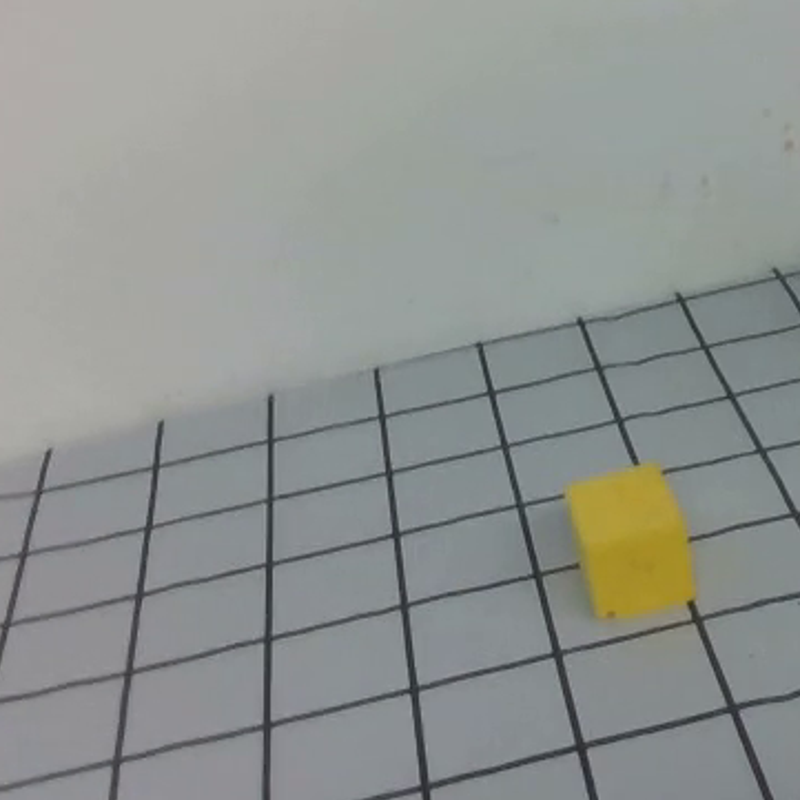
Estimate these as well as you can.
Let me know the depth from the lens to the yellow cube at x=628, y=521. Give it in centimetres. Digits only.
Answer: 45.2
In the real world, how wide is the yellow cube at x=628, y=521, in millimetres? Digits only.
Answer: 35
